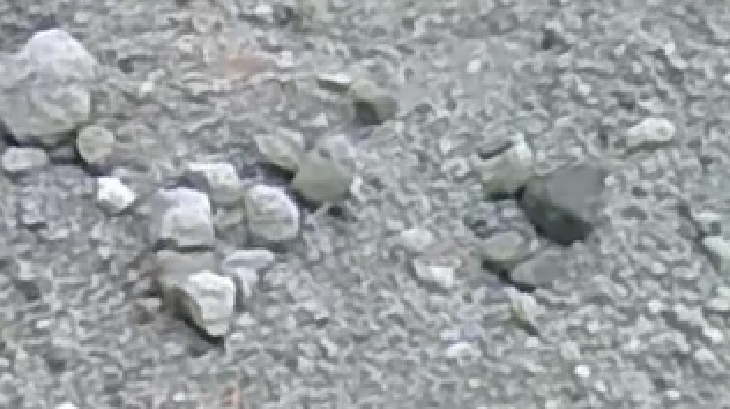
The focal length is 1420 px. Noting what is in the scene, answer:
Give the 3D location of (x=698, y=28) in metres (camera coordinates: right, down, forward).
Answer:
(0.392, -0.209, 1.733)

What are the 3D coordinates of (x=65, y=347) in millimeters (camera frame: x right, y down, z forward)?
(-317, 153, 1490)

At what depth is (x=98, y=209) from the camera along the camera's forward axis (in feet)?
5.367

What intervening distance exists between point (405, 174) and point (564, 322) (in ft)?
0.857

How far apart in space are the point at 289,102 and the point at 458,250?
0.312 metres

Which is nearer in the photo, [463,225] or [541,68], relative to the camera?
[463,225]

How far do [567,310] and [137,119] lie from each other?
58.4 cm

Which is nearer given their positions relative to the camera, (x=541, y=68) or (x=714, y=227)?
(x=714, y=227)

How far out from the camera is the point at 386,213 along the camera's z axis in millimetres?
1582

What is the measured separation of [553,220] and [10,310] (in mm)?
596

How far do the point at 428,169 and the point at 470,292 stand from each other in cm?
18.5

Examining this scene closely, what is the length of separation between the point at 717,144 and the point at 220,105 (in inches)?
22.63

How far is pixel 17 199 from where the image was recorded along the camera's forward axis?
1.653 metres

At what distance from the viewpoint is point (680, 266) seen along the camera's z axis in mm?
1529

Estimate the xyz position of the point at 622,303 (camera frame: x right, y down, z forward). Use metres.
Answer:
(0.259, 0.100, 1.497)

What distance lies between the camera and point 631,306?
58.92 inches

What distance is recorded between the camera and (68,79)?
1713 mm

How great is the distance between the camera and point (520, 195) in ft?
5.183

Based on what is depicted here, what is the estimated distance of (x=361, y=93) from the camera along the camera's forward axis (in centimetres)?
172.0

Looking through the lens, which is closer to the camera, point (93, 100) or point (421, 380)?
point (421, 380)

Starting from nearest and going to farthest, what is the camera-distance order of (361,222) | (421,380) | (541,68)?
(421,380)
(361,222)
(541,68)

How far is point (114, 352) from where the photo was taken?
1.479 metres

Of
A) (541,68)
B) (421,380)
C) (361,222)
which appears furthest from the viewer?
(541,68)
